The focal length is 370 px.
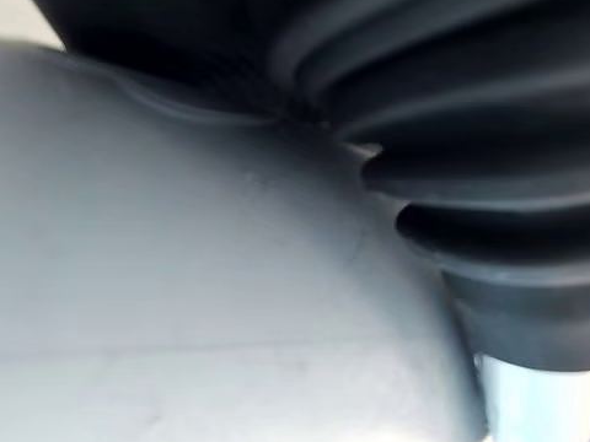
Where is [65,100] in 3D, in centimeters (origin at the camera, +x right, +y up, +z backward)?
(-3.9, 2.1, -6.9)

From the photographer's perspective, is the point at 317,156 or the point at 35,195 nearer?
the point at 35,195

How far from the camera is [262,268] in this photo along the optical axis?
0.225 ft

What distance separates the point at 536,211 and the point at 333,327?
1.64 inches

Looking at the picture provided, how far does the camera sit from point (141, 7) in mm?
76

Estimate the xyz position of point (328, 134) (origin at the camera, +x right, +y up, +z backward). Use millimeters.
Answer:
(8, 19, -83)

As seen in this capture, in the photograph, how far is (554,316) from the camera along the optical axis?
0.07 meters

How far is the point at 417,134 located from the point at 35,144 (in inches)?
2.49

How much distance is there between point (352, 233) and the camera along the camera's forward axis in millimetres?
84

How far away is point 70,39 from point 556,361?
0.386 feet

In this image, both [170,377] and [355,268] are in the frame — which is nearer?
[170,377]

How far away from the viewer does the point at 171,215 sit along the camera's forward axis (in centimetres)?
6.7

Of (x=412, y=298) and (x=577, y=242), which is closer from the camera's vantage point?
(x=577, y=242)

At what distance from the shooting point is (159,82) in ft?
0.25

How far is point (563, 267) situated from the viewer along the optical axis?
0.198 ft

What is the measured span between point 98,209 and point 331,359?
48 mm

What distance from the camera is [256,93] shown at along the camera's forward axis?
81 mm

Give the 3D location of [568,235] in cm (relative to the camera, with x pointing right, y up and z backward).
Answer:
(4.6, -0.2, -6.0)

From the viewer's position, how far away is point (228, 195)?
7.3 cm

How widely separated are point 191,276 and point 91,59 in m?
0.05

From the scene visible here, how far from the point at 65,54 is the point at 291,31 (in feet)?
0.14
